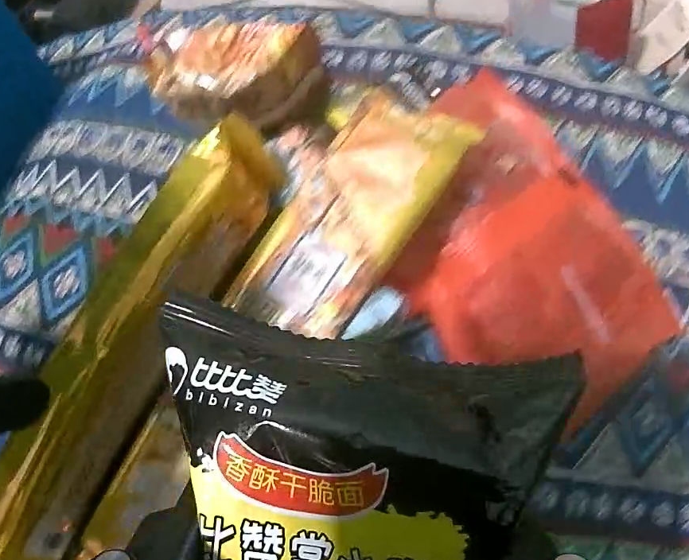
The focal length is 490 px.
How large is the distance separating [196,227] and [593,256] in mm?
160

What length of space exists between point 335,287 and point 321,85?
0.392 feet

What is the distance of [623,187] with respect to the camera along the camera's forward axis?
227 millimetres

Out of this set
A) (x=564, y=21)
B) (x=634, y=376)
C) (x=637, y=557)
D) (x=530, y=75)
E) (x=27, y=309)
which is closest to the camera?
(x=637, y=557)

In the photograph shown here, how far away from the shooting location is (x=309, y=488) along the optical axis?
8.2cm

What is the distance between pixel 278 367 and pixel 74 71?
1.120 feet

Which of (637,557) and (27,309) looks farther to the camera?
(27,309)

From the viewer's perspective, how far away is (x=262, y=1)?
87.3 centimetres

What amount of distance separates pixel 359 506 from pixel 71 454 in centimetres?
13.1

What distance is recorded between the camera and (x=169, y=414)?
6.07 inches

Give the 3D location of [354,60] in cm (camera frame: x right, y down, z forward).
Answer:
(0.6, -12.8, 26.7)

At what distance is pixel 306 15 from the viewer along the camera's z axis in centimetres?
28.0

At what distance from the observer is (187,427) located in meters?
0.092

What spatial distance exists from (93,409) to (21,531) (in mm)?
59

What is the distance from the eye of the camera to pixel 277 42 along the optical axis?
7.44 inches

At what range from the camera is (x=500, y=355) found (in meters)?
0.183

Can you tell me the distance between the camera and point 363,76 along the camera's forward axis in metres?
0.265

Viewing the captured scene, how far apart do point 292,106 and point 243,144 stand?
0.120 ft

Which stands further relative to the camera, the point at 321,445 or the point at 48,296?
the point at 48,296

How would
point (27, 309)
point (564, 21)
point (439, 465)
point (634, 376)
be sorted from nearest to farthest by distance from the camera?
point (439, 465) → point (634, 376) → point (27, 309) → point (564, 21)

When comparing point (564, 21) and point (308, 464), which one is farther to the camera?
point (564, 21)

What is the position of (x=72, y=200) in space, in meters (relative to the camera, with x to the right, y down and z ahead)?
(-0.152, -0.050, 0.246)

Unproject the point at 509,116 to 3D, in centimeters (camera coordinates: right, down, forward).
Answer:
(7.6, -7.7, 21.1)
